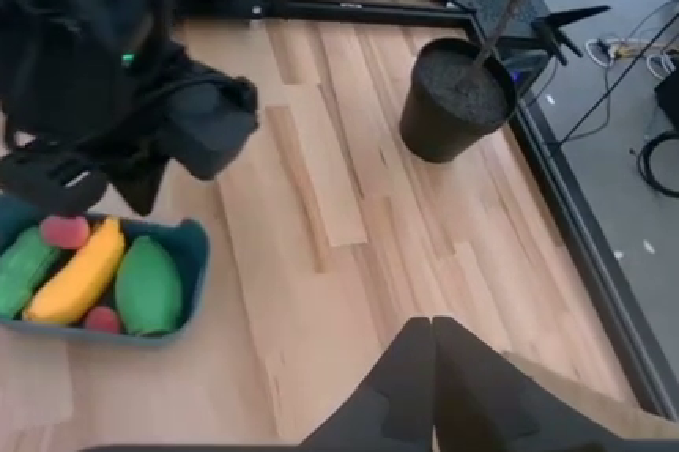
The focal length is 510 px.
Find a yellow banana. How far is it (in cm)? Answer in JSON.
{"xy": [66, 296], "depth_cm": 36.9}
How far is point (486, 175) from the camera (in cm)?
62.6
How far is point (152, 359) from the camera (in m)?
0.41
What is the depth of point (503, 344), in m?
0.53
